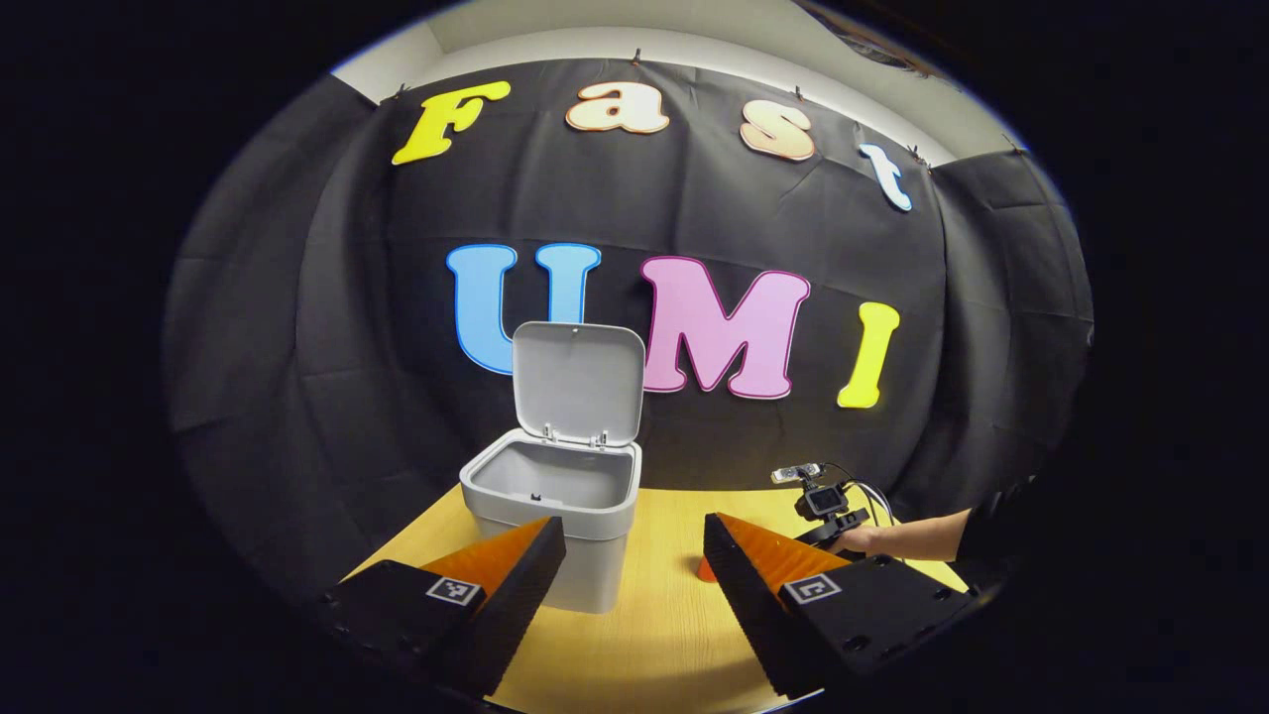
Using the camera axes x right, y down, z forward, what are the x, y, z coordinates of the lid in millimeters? -84, -9, 430
